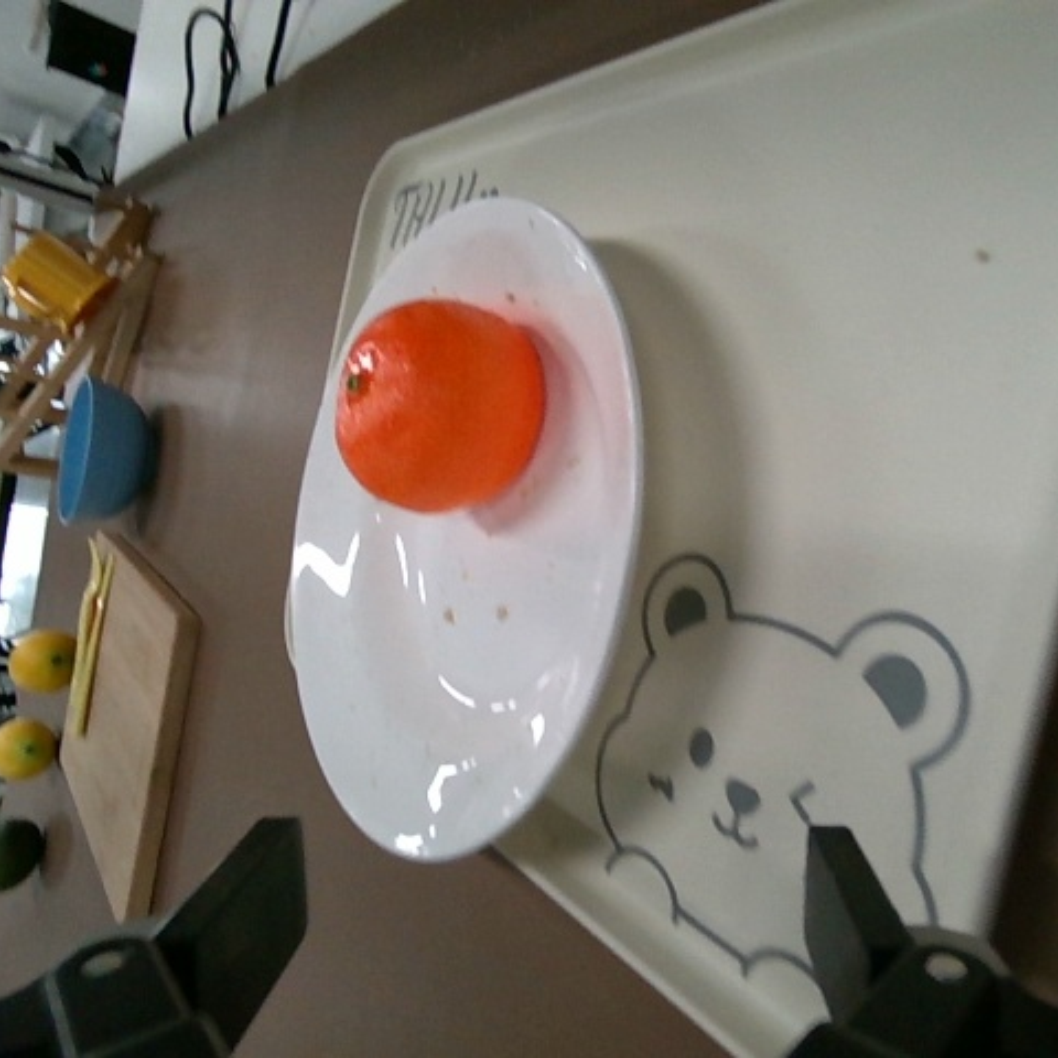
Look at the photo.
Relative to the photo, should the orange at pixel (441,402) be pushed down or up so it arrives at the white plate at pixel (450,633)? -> down
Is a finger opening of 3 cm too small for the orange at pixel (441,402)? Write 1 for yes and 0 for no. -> 1
